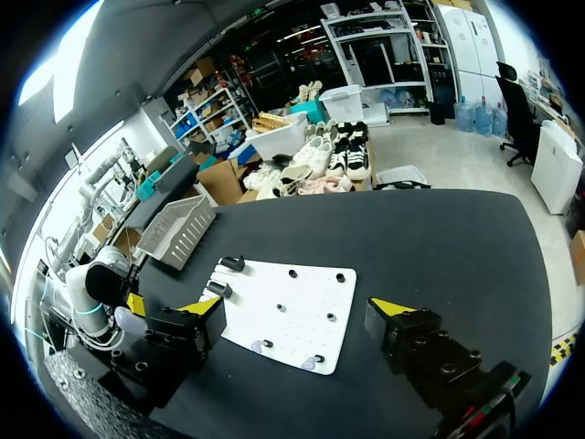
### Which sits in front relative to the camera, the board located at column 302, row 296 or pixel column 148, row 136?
board located at column 302, row 296

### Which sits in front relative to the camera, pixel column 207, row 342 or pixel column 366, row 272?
pixel column 207, row 342

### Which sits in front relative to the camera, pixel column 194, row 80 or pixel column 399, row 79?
pixel column 399, row 79

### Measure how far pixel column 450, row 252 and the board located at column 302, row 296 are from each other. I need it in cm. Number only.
24.5

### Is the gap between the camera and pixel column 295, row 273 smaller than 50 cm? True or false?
True

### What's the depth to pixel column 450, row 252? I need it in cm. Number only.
22.9

